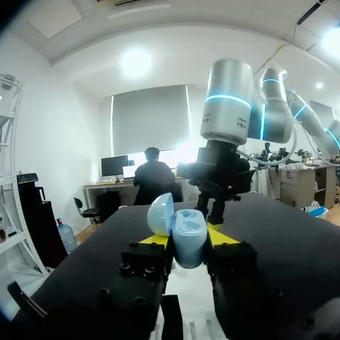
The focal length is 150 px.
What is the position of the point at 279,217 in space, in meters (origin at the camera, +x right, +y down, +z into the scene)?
(0.315, 0.141, 0.332)

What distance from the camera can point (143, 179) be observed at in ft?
5.865

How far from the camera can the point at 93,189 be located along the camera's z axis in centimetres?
239.7

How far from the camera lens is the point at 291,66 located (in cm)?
139.4

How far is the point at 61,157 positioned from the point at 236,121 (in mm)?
2265

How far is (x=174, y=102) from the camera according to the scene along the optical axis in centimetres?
265.9

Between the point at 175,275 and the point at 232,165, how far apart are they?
21.9 centimetres

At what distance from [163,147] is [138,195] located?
1174mm

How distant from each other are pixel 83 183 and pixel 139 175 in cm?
116.6

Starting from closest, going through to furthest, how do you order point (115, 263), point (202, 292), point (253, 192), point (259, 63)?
point (202, 292)
point (115, 263)
point (253, 192)
point (259, 63)

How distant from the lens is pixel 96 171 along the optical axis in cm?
261.7

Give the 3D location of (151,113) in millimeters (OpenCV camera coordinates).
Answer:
(-364, -1084, 2696)

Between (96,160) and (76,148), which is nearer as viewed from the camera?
(76,148)

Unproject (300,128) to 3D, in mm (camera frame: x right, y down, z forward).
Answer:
(2909, -985, 2309)

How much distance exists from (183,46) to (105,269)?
2253 millimetres

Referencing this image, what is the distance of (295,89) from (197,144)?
250.2 cm

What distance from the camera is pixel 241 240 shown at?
279mm

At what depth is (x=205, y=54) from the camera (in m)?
1.650

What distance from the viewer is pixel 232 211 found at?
47.0cm

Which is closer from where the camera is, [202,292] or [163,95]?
[202,292]

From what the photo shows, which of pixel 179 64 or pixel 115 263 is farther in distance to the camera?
pixel 179 64

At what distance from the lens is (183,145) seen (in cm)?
267.1

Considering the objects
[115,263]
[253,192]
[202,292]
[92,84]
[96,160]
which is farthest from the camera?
[96,160]
